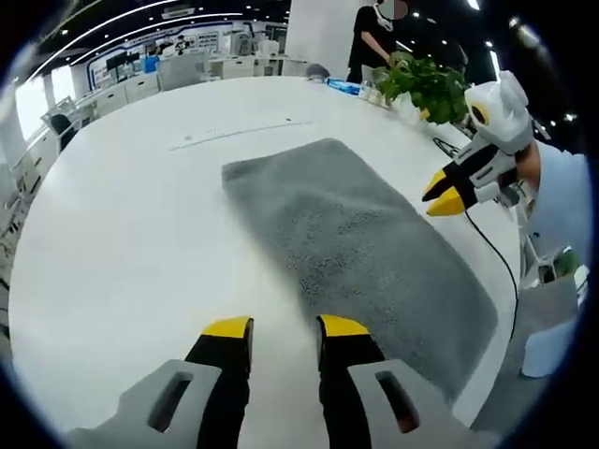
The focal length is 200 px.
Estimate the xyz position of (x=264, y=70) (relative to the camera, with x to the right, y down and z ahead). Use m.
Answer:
(-0.621, -3.333, 3.197)

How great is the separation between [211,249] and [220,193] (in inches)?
2.99

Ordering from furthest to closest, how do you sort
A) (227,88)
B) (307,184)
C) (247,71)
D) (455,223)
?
1. (247,71)
2. (227,88)
3. (455,223)
4. (307,184)

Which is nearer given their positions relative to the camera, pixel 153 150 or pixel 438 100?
pixel 153 150

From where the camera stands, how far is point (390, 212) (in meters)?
0.199

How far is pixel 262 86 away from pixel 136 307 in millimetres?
731

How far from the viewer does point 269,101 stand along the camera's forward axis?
1.480 feet

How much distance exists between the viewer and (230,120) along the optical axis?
35.0cm

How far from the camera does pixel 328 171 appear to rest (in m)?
0.233

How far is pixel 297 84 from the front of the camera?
0.650 meters

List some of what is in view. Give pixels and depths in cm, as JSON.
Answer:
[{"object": "white table", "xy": [131, 234], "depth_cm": 16.5}, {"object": "grey towel", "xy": [360, 242], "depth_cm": 17.2}]

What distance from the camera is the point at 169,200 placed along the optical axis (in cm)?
20.1

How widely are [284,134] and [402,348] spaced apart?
350mm

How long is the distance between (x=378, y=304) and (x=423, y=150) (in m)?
0.477

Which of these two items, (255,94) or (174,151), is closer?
(174,151)

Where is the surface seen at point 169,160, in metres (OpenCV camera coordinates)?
(-0.190, -0.104, 0.250)

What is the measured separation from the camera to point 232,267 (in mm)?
164

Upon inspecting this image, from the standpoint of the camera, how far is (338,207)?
193 millimetres
